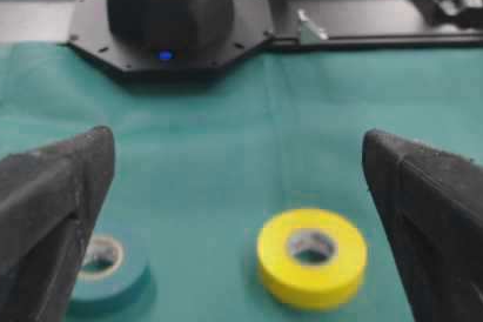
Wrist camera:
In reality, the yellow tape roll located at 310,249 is 7 cm wide.
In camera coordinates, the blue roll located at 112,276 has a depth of 50 cm.
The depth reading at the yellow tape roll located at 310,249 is 53 cm.
